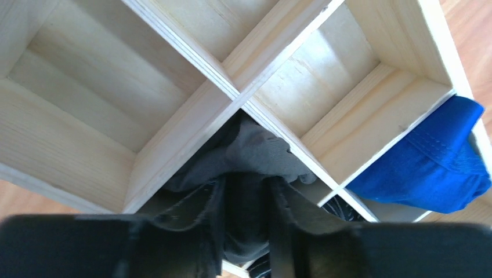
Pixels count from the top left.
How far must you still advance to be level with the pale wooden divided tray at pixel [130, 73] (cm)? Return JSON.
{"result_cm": 2.8}
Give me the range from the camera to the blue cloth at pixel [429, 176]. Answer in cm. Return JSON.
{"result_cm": 13.8}
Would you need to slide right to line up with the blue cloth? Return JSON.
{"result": true}
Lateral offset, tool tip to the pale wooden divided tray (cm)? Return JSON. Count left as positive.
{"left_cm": 6.1}
